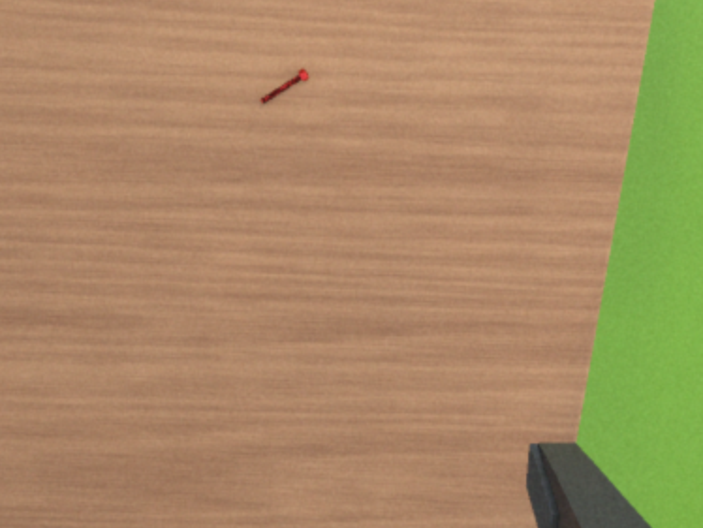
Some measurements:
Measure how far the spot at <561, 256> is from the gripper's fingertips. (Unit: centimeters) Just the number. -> 31.5
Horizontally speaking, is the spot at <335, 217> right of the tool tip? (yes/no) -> Yes.
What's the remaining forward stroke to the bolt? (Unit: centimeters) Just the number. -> 28.3
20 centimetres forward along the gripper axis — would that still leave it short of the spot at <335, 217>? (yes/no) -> Yes.
